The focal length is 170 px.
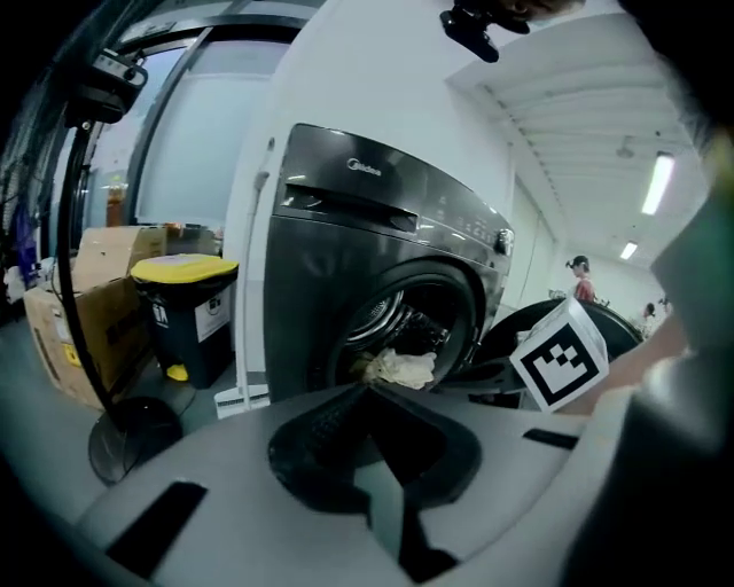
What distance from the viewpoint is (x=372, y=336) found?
32.77 inches

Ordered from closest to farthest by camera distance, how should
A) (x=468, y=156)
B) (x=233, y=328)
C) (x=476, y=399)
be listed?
1. (x=476, y=399)
2. (x=233, y=328)
3. (x=468, y=156)

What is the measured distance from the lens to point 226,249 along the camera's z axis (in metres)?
0.710

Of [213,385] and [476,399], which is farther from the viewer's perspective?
[213,385]

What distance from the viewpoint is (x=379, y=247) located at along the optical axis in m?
0.235

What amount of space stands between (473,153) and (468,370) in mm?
1806

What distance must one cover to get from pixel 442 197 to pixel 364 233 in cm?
15.1

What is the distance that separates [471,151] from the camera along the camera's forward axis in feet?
3.609

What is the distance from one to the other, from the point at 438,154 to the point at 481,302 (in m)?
1.246

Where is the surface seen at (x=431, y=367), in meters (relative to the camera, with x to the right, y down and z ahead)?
(0.202, 0.222, 0.487)

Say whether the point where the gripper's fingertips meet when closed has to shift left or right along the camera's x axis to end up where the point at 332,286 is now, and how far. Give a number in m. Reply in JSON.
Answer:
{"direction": "left", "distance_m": 0.054}

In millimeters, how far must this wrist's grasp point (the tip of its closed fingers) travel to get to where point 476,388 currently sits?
135

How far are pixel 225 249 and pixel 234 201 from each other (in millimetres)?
242

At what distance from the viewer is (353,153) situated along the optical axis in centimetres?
19.0

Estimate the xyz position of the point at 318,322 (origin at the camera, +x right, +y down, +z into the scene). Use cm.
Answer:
(-6.8, 4.0, 24.2)

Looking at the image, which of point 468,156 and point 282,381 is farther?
point 468,156

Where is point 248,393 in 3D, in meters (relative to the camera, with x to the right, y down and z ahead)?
(-0.385, 0.325, 0.457)

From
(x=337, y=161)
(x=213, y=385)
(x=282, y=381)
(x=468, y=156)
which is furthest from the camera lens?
(x=468, y=156)

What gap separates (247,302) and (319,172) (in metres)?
0.710

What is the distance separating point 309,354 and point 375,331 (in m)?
0.607

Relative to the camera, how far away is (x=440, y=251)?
10.76 inches

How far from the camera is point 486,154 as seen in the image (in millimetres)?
1170

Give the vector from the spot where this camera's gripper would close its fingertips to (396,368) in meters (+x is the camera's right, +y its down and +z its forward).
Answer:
(0.079, 0.157, 0.357)

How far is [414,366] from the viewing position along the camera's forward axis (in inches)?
18.57

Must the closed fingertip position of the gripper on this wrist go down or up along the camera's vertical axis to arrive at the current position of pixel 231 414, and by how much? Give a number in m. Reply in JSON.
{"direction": "down", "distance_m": 0.389}

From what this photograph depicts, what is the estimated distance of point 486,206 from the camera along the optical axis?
0.300m

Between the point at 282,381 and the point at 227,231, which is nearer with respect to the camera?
the point at 282,381
